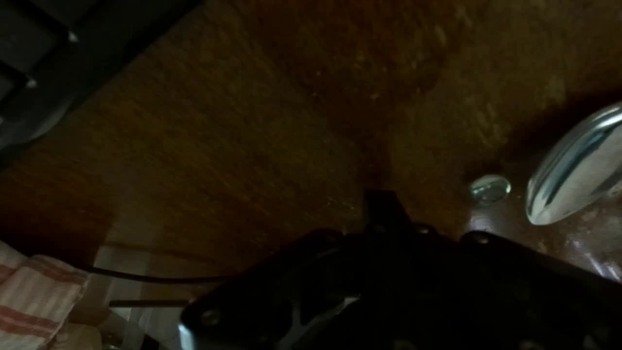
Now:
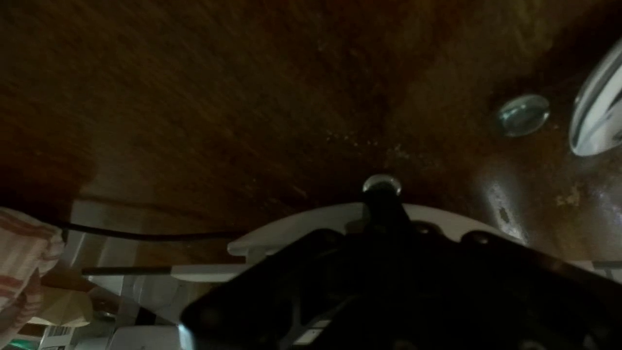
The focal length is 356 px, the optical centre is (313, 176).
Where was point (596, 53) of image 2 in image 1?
[543, 147]
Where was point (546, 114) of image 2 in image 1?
[508, 190]
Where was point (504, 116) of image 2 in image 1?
[474, 192]
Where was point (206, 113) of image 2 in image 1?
[229, 184]
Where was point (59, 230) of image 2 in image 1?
[89, 275]
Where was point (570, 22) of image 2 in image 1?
[520, 127]
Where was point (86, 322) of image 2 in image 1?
out of view
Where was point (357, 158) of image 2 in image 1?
[353, 218]
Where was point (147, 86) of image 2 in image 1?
[183, 164]
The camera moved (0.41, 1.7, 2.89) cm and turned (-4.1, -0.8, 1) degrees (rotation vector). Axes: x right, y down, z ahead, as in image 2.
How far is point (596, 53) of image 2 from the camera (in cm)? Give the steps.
Match in image 1: (543, 147)
Lens distortion: small
With the camera's turn undone = (543, 147) rotated by (4.1, 0.8, -1) degrees = (551, 117)
Parallax in y = 117 - 53 = 64 px
Pixels from centre = 117 - 176 = -59 px
Depth = (focal length · move down - pixels from centre · move ahead) / parallax = (356 · 1.7 - (-59) · 2.89) / 64 = (605.2 - (-170.51)) / 64 = 775.71 / 64 = 12.1 cm
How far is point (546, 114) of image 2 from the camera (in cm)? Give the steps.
Match in image 1: (508, 190)
Lens distortion: small
With the camera's turn undone = (508, 190) rotated by (4.1, 0.8, -1) degrees = (515, 161)
Parallax in y = 161 - 114 = 47 px
Pixels from centre = 161 - 176 = -15 px
Depth = (focal length · move down - pixels from centre · move ahead) / parallax = (356 · 1.7 - (-15) · 2.89) / 47 = (605.2 - (-43.35)) / 47 = 648.55 / 47 = 13.8 cm
